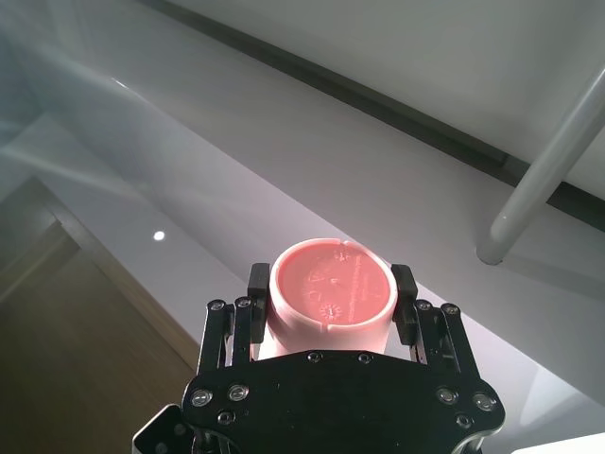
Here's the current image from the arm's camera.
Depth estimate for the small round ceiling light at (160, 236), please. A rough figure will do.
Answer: 1.35 m
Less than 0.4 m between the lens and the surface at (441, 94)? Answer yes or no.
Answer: No
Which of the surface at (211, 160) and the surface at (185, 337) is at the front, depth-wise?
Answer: The surface at (211, 160)
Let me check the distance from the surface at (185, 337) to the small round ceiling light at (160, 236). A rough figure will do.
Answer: 0.39 m
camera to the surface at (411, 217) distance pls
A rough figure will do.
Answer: 0.74 m
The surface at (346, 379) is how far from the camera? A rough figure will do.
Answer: 0.11 m
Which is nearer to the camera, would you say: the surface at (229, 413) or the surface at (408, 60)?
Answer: The surface at (229, 413)
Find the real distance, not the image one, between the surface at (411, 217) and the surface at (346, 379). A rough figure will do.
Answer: 0.67 m
